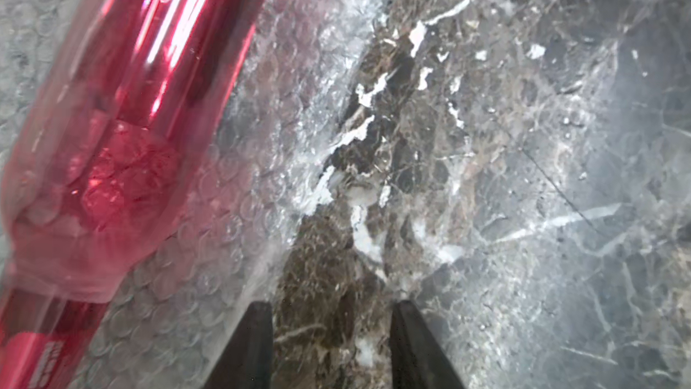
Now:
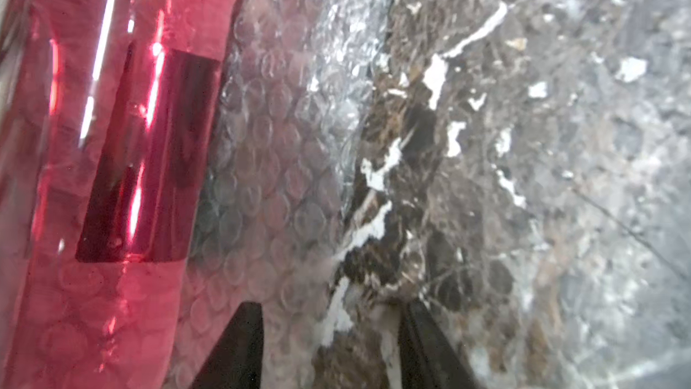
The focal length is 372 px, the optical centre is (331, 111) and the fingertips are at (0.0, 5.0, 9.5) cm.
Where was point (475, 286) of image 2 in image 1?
[423, 177]
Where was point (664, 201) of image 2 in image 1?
[543, 132]
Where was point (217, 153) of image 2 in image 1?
[245, 62]
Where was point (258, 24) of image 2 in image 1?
out of view
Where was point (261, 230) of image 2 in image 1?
[274, 123]
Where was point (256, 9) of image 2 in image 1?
out of view
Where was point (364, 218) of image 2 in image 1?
[353, 125]
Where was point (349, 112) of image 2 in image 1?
[356, 45]
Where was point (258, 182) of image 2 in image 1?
[277, 88]
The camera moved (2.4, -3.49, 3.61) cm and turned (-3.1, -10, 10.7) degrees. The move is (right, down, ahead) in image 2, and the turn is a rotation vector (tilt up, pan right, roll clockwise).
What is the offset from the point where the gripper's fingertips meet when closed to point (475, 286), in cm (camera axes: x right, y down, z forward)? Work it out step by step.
Match in image 1: (423, 177)
Lens distortion: small
Without the rotation = (423, 177) rotated by (3.1, 10, -10.7) degrees = (504, 135)
Parallax in y = 135 − 286 = -151 px
Pixels from centre = 135 − 111 = 24 px
Depth = (focal length × move down − pixels from centre × move ahead) / parallax = (372 × (-3.49) − 24 × 3.61) / (-151) = (-1298.28 − 86.64) / (-151) = -1384.92 / (-151) = 9.2 cm
Right of the camera ≈ 3.6 cm
Down from the camera ≈ 4.0 cm
Offset = (right, down, depth) − fingertips = (3.6, 4.0, 9.2) − (0.0, 5.0, 9.5) = (3.6, -1.0, -0.3) cm
Between the fingers? maybe
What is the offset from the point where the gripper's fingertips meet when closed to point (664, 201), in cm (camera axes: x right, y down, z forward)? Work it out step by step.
Match in image 1: (543, 132)
Lens distortion: small
Without the rotation = (543, 132) rotated by (3.1, 10, -10.7) degrees = (638, 62)
Parallax in y = 62 − 201 = -139 px
Pixels from centre = 62 − 111 = -49 px
Depth = (focal length × move down − pixels from centre × move ahead) / parallax = (372 × (-3.49) − (-49) × 3.61) / (-139) = (-1298.28 − (-176.89)) / (-139) = -1121.39 / (-139) = 8.1 cm
Right of the camera ≈ 7.2 cm
Down from the camera ≈ 1.8 cm
Offset = (right, down, depth) − fingertips = (7.2, 1.8, 8.1) − (0.0, 5.0, 9.5) = (7.2, -3.2, -1.4) cm
Between the fingers? no
